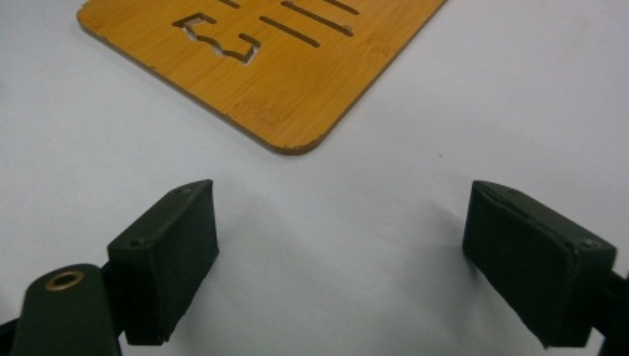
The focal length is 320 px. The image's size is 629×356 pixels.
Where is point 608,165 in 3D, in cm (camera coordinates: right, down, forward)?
(10.9, -0.5, 11.8)

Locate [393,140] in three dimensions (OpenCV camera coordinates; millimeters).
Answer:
(30, -14, 122)

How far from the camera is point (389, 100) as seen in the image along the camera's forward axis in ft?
0.432

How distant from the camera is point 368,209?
0.108 m

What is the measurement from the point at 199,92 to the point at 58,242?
0.071 m

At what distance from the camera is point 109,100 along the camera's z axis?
0.132m

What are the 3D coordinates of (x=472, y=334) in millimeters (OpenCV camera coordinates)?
(45, 44, 90)

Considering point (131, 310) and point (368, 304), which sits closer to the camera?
point (131, 310)

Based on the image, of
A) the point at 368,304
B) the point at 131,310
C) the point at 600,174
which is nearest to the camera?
the point at 131,310

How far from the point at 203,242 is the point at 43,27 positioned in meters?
0.154

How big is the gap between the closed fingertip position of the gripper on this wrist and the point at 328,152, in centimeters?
1.8

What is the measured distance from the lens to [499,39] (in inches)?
5.93

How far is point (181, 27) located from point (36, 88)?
0.217ft

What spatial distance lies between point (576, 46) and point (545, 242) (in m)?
0.137

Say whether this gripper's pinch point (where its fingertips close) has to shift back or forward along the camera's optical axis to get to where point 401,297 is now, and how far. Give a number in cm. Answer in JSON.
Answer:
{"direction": "back", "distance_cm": 1.8}

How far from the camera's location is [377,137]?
123mm

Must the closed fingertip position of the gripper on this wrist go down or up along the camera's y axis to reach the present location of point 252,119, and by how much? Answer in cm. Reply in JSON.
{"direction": "up", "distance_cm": 2.9}

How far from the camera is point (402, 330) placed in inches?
3.57

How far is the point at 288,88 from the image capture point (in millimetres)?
130

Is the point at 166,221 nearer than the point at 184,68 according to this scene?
Yes

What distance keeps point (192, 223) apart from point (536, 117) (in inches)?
5.25

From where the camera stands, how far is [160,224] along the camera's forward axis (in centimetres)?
6.6

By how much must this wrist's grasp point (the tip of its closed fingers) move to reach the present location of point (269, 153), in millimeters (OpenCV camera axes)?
(-25, -15, 7)

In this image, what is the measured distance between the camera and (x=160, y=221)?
66 mm

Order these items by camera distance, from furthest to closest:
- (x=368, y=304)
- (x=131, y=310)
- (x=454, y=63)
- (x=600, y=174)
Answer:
(x=454, y=63) > (x=600, y=174) > (x=368, y=304) > (x=131, y=310)

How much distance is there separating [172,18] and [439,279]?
0.159 m

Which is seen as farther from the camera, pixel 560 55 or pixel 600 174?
pixel 560 55
